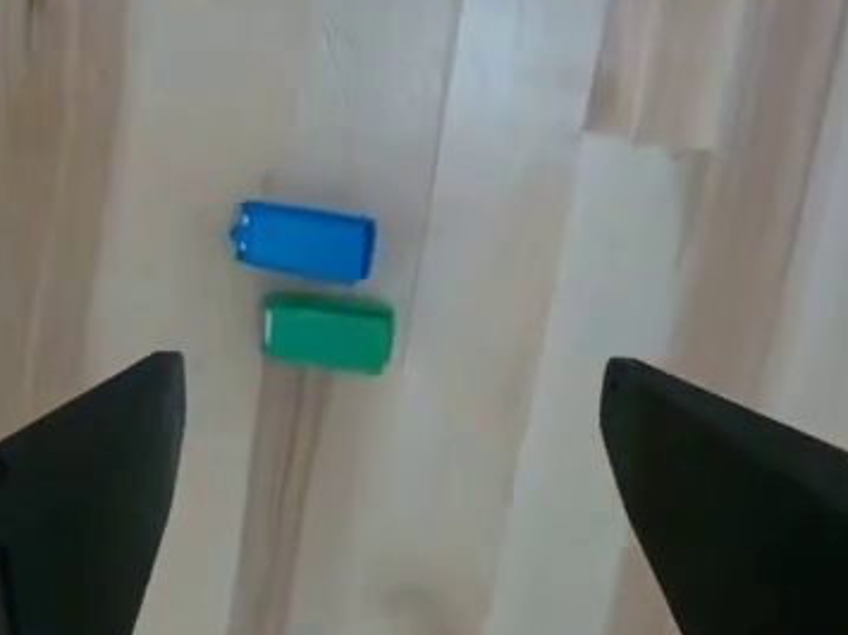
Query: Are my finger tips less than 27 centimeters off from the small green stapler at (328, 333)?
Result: Yep
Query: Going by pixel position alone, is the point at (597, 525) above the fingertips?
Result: Nope.
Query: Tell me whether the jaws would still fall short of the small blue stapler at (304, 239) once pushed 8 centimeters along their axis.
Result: Yep
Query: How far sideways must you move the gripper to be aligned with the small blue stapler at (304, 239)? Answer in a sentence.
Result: The arm's lateral step to align the jaws with the small blue stapler at (304, 239) is 1.6 centimeters to the left.
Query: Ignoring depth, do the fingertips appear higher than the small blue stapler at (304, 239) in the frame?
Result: Nope.
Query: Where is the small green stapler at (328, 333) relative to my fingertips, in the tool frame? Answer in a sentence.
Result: The fingertips will meet the small green stapler at (328, 333) after a gripper-frame move of 1.0 centimeters to the left, 4.1 centimeters down and 10.0 centimeters forward.
